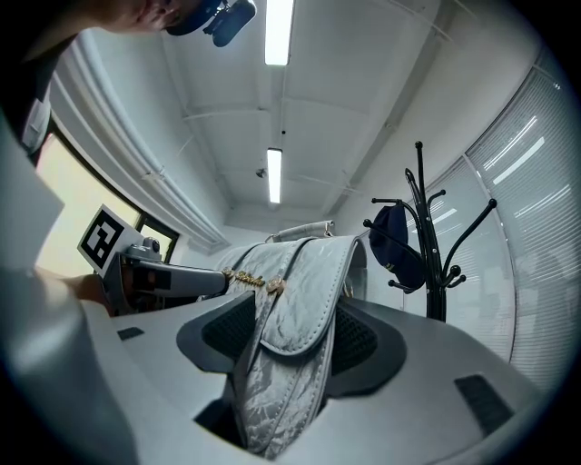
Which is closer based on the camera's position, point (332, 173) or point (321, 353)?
point (321, 353)

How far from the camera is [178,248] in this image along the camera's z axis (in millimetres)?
2488

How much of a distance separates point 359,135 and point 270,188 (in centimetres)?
181.6

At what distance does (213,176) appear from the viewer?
2.85m

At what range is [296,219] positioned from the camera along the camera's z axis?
3946 mm

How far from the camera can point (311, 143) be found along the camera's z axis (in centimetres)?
220.3

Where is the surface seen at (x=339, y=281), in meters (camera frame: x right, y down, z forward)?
(0.031, 0.033, 0.083)

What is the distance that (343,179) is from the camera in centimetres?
276.3

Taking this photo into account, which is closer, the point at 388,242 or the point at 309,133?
the point at 388,242

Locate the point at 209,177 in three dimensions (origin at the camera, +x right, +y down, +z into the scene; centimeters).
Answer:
(-183.8, -118.5, 269.7)

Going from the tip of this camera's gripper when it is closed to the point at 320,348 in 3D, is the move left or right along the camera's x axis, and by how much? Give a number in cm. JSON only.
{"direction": "right", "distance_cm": 2.4}

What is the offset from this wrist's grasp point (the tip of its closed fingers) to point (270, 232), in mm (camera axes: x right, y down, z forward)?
(-556, -9, 3641)

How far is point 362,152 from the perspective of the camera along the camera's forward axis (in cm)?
207.6

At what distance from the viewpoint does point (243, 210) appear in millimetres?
3875

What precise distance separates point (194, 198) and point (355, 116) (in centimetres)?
320.3

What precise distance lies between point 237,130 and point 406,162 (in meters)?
2.73

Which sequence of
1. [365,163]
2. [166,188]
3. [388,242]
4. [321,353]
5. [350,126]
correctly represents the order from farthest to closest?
[365,163] → [350,126] → [166,188] → [388,242] → [321,353]

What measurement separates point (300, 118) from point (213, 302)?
248.7cm

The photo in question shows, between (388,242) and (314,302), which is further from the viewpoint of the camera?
(388,242)

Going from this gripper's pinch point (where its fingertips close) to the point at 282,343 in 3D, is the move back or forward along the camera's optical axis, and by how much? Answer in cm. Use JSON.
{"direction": "back", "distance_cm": 3.8}

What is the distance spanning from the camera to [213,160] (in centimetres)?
257.2

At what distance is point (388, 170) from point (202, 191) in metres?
3.60

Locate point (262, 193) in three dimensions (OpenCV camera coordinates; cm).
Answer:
(-75.3, -96.4, 350.9)

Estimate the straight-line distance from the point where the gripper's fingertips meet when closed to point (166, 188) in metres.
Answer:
2.10

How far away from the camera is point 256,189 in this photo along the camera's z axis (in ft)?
11.03

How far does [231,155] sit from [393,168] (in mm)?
3010

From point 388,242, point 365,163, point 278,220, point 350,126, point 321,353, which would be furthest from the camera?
point 278,220
